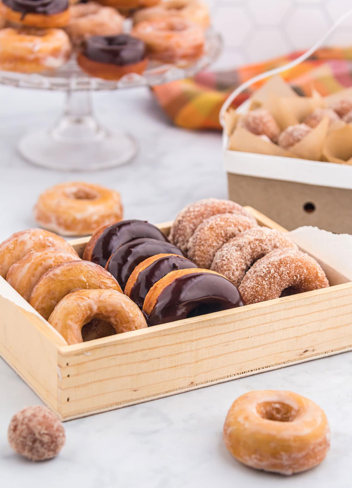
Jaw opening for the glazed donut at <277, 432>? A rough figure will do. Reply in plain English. Around 84 mm across.
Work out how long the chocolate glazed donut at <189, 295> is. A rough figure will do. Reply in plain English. Around 83 mm long.
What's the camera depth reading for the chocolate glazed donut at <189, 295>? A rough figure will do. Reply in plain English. The depth is 920 mm.
